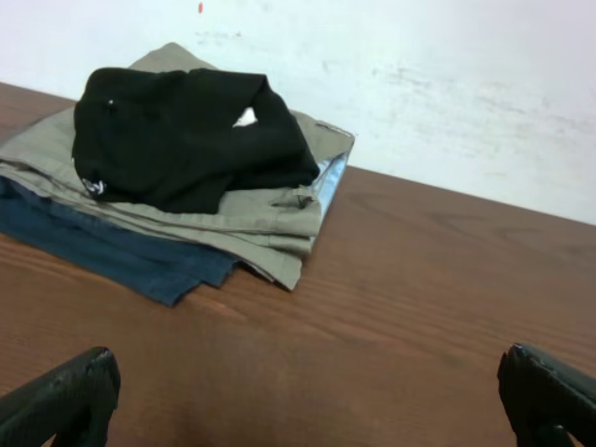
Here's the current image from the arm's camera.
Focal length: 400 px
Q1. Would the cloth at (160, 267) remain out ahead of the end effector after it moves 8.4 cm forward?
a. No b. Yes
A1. b.

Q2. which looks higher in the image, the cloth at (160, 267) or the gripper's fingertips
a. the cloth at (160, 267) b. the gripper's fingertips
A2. a.

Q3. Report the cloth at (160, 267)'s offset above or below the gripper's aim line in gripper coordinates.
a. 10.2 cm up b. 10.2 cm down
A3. b.

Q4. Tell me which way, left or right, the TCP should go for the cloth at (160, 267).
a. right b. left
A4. b.

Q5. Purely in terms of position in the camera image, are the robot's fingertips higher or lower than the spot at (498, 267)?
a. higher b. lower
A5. b.

